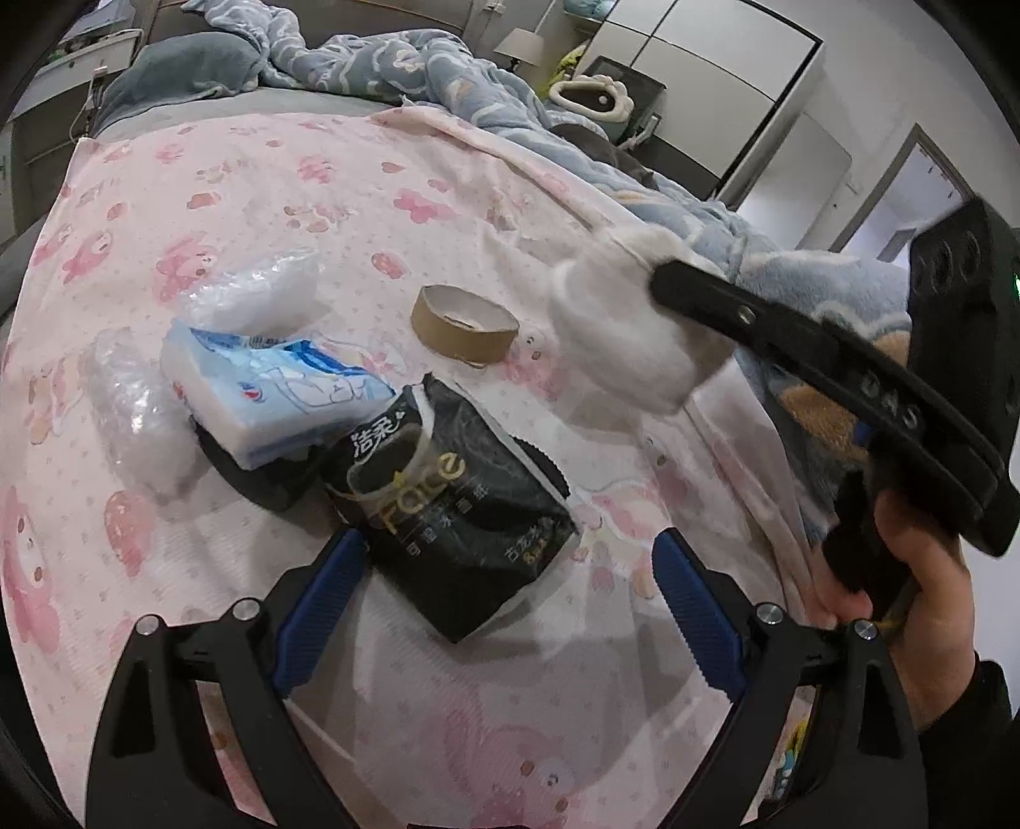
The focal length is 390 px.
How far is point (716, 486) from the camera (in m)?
0.21
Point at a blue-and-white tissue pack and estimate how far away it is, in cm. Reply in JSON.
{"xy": [275, 382], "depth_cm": 9.0}
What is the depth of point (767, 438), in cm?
21.0
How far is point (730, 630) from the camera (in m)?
0.07
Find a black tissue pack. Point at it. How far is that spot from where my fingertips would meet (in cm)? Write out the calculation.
Where the fingertips would meet: pixel (506, 525), depth: about 13.1 cm
Black tissue pack: pixel (459, 510), depth: about 10.5 cm
Ahead = object depth - fingertip depth = 10.5 - 13.1 = -2.6 cm
Right of the fingertips: about -1.3 cm
Down from the fingertips: about -1.1 cm
Distance = sqrt(ahead^2 + right^2 + down^2) = sqrt((-2.6)^2 + (-1.3)^2 + (-1.1)^2) = 3.1 cm
